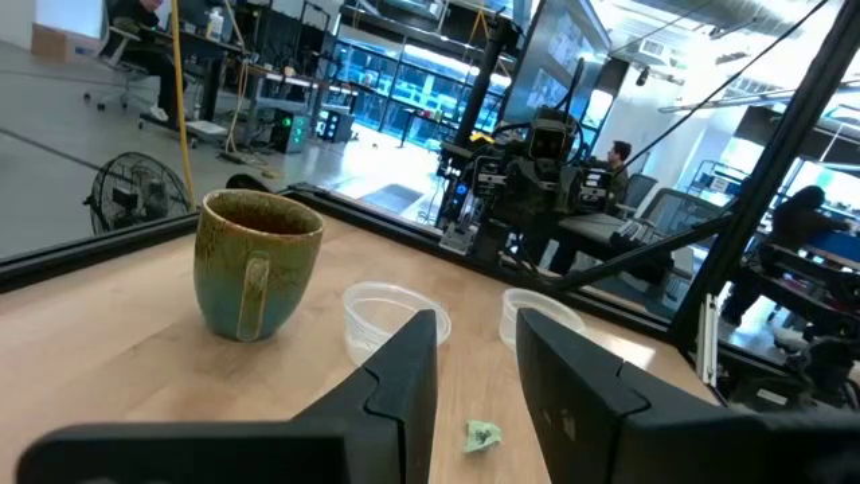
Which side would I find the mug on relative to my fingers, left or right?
left
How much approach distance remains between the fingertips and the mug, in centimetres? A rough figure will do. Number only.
21
